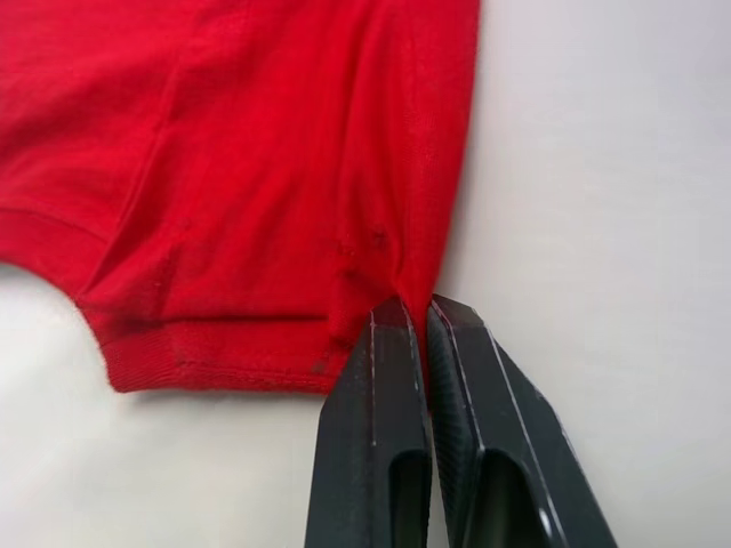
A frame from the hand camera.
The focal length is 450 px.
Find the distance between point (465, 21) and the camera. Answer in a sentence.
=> The distance from the camera to point (465, 21) comes out to 120 mm.
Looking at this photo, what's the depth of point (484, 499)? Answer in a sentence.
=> The distance from the camera to point (484, 499) comes out to 61 mm.
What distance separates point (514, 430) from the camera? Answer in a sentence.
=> Point (514, 430) is at a depth of 60 mm.
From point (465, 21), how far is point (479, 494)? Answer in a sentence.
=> Point (479, 494) lies at a distance from point (465, 21) of about 116 mm.
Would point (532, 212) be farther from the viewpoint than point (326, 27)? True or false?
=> false
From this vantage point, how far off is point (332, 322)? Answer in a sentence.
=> In camera coordinates, point (332, 322) has a depth of 100 mm.
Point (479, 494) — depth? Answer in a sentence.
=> The image puts point (479, 494) at a depth of 61 mm.
